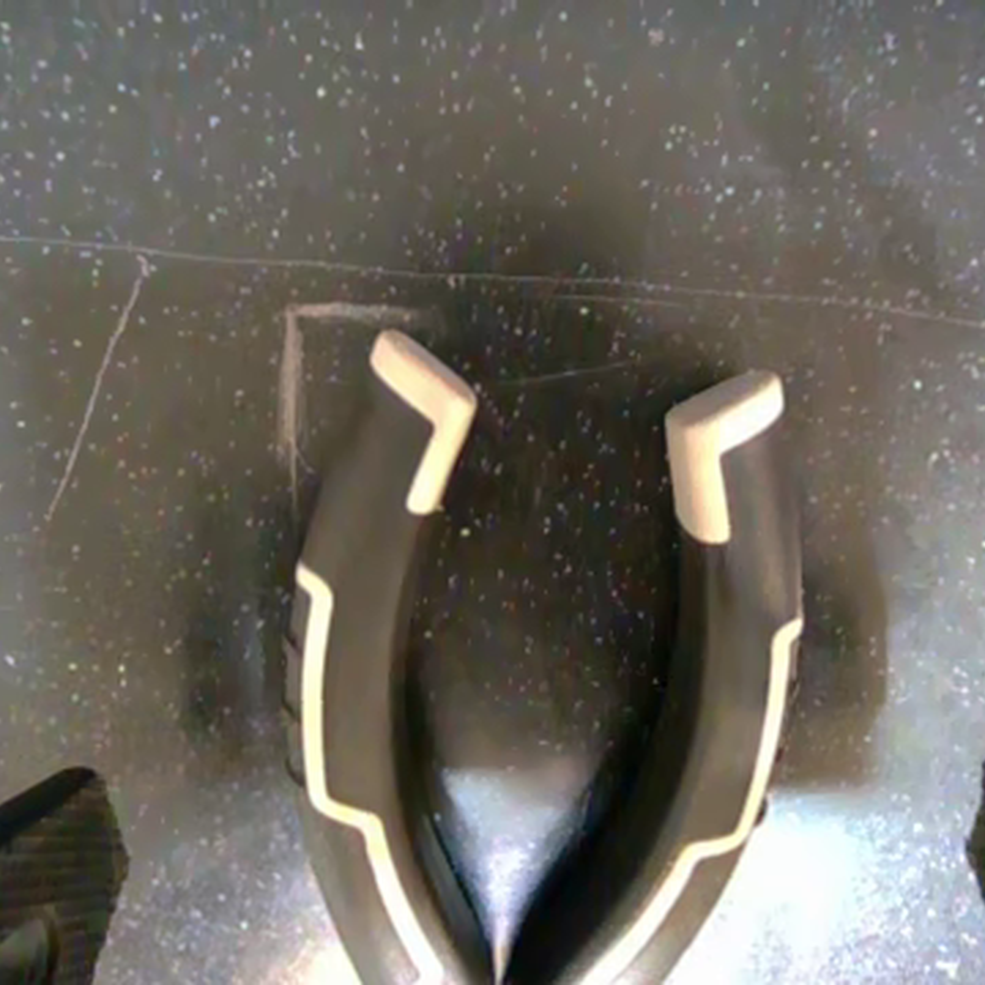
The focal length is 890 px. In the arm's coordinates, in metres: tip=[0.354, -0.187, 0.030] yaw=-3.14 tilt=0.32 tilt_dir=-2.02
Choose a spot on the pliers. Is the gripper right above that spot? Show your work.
Pliers: at (365, 644)
Spot straight below the gripper: (517, 747)
Offset right in the image ≈ -0.017 m
Offset up in the image ≈ 0.020 m
Image right, in the arm's axes = (cos(yaw), sin(yaw)) = (cos(-3.14), sin(-3.14)) = (-1.000, -0.002)
Image up, in the arm's axes = (-sin(yaw), cos(yaw)) = (0.002, -1.000)
Move = offset right * image right + offset up * image up = -0.017 * (-1.000, -0.002) + 0.020 * (0.002, -1.000) = (0.017, -0.020) m
New position = tip + move = (0.354, -0.187) + (0.017, -0.020) = (0.371, -0.207) m
Length of the move = sqrt(0.017^2 + (-0.020)^2) = 0.026 m
Lined up (within 0.02 m)? 0.026 >= 0.02, so no
